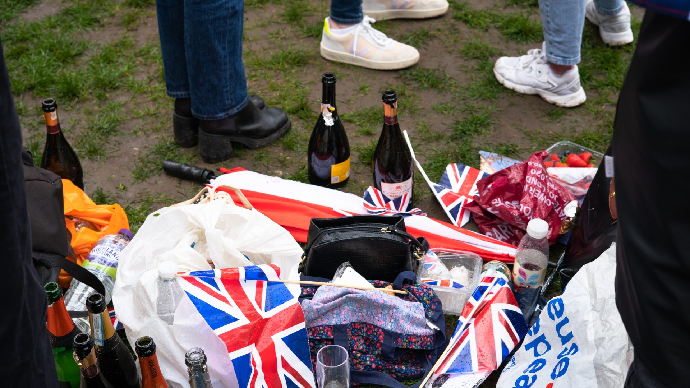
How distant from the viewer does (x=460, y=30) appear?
430 cm

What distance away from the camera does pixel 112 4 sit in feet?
15.1

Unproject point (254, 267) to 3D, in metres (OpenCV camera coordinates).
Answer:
(-0.30, 0.24, 1.91)

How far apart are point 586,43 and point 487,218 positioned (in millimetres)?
2127

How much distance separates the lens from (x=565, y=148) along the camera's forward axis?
3055 mm

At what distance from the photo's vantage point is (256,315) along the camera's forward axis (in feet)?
5.99

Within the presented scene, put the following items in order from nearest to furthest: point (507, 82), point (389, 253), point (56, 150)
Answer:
point (389, 253), point (56, 150), point (507, 82)

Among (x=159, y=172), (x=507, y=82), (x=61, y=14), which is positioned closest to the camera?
(x=159, y=172)

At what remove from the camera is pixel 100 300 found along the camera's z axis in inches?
61.2

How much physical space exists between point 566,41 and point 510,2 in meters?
1.40

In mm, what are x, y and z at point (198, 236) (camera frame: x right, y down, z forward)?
(-548, 161, 2166)

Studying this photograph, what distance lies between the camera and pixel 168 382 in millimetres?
1784

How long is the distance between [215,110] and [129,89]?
111 cm

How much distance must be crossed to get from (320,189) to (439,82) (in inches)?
57.3

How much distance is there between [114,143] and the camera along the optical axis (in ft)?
10.8

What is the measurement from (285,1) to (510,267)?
3.10 meters

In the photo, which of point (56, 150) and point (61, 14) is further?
point (61, 14)

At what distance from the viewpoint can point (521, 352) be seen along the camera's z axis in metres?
1.86

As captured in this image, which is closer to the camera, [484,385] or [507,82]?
[484,385]

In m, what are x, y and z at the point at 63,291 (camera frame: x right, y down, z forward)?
(-1.04, 0.36, 2.14)

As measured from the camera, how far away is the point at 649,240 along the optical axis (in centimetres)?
105

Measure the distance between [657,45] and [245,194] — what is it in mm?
1944

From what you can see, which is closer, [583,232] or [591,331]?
[591,331]
